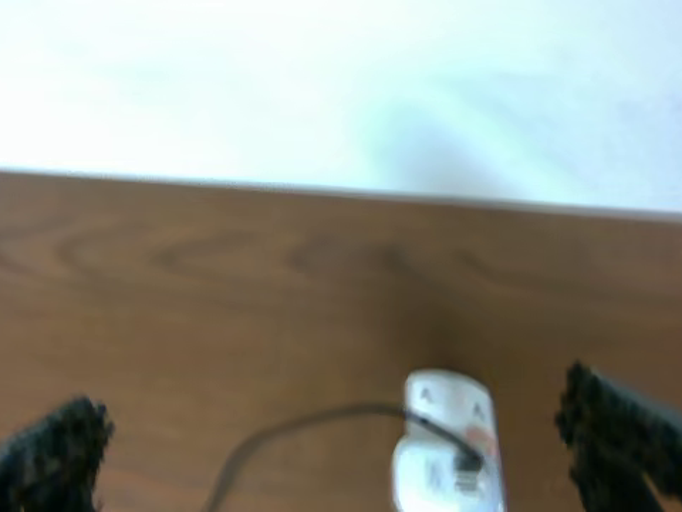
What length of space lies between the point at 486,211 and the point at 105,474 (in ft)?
1.434

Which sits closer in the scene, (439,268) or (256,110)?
(256,110)

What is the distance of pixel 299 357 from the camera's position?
411 millimetres

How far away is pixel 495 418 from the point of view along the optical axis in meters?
0.390

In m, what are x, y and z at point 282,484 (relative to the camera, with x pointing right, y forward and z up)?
(-0.046, 0.353, -0.176)

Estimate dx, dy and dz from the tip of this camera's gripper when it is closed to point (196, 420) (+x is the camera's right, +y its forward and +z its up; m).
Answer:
(-0.113, 0.280, -0.102)

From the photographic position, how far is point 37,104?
0.438 m

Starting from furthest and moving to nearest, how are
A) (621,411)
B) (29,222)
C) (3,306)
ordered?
(29,222) > (3,306) > (621,411)

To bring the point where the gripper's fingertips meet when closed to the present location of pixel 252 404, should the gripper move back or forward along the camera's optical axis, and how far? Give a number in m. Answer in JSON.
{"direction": "forward", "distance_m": 0.290}

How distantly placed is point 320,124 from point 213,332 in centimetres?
22.0

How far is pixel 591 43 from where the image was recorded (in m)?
0.360

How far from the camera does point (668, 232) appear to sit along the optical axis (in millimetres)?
504

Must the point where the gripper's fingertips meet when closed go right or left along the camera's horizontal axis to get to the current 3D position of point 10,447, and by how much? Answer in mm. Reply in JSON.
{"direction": "left", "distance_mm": 46}

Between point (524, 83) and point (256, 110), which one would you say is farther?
point (256, 110)

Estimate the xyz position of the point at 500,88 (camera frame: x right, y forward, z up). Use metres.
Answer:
(0.135, 0.397, 0.142)

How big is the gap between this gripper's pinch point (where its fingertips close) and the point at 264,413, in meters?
0.308

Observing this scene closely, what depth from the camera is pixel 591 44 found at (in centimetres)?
36.1

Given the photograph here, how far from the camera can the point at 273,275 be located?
456 mm

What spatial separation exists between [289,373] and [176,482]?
0.122 m

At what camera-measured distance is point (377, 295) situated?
0.448 m

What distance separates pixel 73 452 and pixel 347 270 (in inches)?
15.13

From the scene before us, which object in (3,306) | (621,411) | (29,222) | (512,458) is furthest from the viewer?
(29,222)

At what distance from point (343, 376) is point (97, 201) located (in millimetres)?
334

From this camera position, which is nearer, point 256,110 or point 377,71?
point 377,71

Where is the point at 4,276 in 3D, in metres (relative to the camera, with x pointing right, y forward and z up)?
(-0.338, 0.440, -0.021)

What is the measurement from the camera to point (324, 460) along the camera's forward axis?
1.196ft

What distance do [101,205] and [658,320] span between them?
57.6 centimetres
